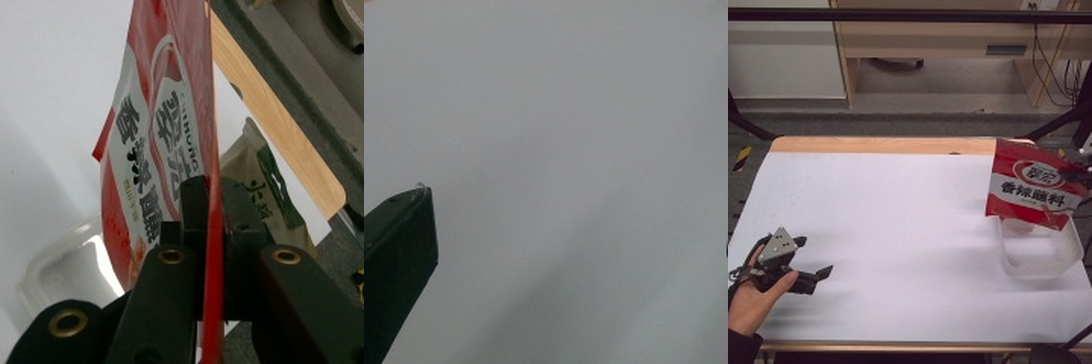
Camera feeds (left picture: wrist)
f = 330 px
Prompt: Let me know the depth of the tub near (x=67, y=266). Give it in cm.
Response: 33.6 cm

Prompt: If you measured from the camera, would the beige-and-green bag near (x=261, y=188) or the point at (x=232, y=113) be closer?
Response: The beige-and-green bag near (x=261, y=188)

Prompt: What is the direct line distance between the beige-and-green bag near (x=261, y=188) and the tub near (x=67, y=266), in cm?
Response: 21.0 cm

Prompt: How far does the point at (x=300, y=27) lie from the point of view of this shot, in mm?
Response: 1615 mm

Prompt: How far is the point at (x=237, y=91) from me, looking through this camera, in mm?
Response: 524 mm

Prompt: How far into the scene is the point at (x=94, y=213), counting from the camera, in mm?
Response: 365 mm

